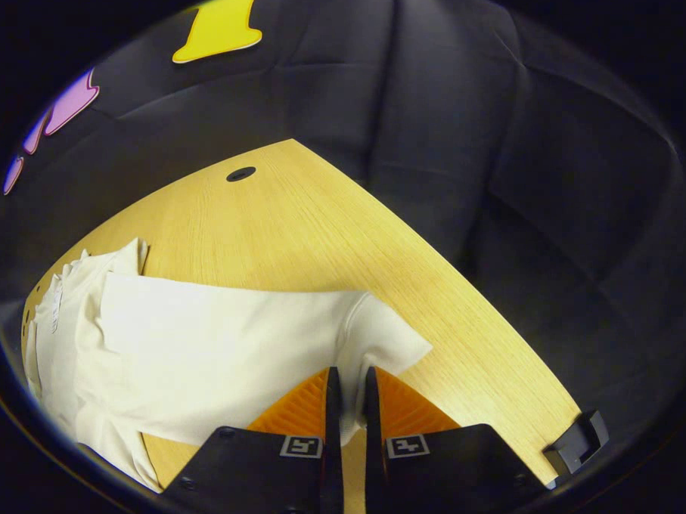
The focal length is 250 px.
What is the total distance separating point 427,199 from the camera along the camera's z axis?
1.706ft

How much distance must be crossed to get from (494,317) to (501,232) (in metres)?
0.38

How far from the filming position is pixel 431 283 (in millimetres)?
179

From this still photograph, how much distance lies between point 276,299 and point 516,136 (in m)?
0.48

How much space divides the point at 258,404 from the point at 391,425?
0.10m

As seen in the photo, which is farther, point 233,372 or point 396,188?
point 396,188

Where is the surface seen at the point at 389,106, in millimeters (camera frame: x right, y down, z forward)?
(101, -381, 435)

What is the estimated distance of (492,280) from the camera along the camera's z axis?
49.3cm

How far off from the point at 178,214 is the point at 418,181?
482 mm

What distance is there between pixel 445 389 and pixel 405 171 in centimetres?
50.4

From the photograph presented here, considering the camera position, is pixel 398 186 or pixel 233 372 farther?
pixel 398 186

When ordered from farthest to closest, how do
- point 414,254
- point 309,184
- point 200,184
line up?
point 200,184 > point 309,184 > point 414,254

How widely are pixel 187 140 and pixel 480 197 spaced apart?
2.084ft

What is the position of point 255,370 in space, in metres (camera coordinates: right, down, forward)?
(-0.060, 0.086, 0.139)

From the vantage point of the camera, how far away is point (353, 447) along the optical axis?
0.10m

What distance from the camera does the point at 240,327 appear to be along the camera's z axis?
0.535ft

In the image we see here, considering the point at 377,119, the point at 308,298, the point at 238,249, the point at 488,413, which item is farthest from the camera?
the point at 377,119

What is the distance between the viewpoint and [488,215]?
1.456 ft

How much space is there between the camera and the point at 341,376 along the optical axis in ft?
0.41

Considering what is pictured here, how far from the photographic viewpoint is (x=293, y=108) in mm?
450

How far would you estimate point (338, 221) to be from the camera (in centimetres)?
24.4

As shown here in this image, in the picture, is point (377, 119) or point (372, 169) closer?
point (377, 119)

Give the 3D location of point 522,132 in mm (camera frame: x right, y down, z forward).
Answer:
(319, -261, 286)
